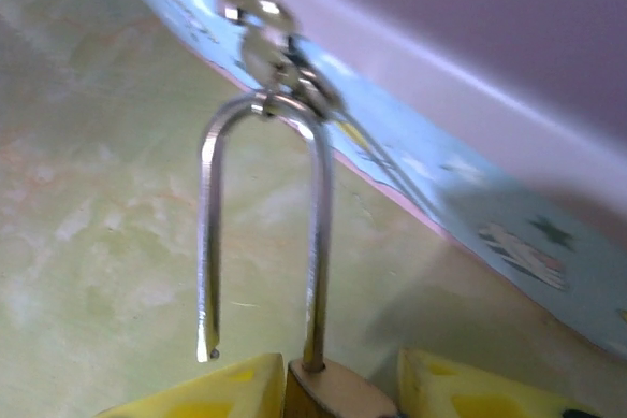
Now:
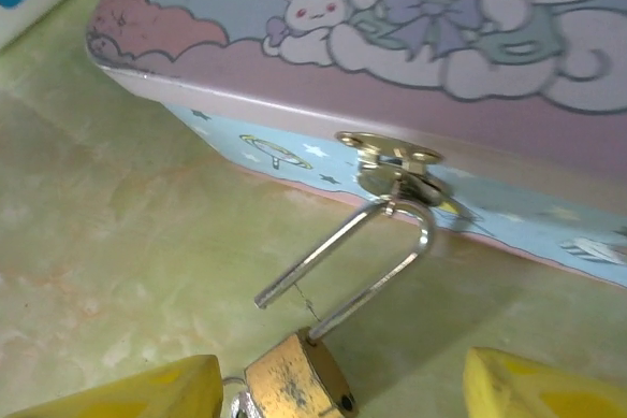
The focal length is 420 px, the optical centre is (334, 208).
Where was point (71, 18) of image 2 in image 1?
out of view
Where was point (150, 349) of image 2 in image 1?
[115, 216]
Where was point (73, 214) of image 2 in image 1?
[24, 77]
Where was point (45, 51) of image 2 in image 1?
out of view
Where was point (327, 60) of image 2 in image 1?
out of view
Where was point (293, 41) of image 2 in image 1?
out of view
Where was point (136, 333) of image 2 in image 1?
[98, 200]
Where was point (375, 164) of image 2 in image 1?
moved
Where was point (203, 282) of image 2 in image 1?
[181, 135]
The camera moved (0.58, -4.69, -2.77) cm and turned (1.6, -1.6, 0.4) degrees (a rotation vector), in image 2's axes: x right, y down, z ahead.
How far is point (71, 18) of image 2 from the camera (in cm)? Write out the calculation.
In image 1: out of view, so can't triangulate
Estimated depth: about 23.5 cm
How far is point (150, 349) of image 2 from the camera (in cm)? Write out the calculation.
In image 1: (115, 216)
Lens distortion: small
Corrected for the turn = (115, 216) rotated by (-1.6, 1.6, -0.4) degrees = (130, 229)
Shift in y = 229 - 349 = -120 px
Pixels from centre = 229 - 208 = 21 px
Depth = (focal length * move down - pixels from centre * move ahead) / shift = (420 * (-4.69) - 21 * (-2.77)) / (-120) = (-1969.8 - (-58.17)) / (-120) = -1911.63 / (-120) = 15.9 cm
